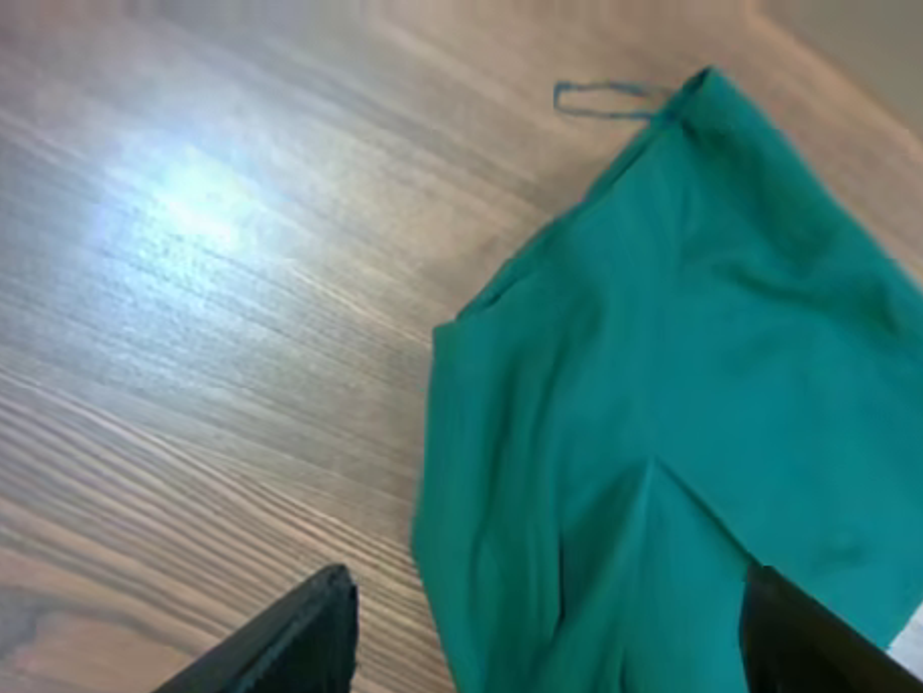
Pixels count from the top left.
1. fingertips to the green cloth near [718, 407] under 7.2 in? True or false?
False.
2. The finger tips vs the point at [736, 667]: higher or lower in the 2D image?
Higher.
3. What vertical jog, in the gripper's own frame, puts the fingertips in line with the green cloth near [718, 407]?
Down by 7.2 in.
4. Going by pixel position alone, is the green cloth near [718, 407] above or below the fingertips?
Above.
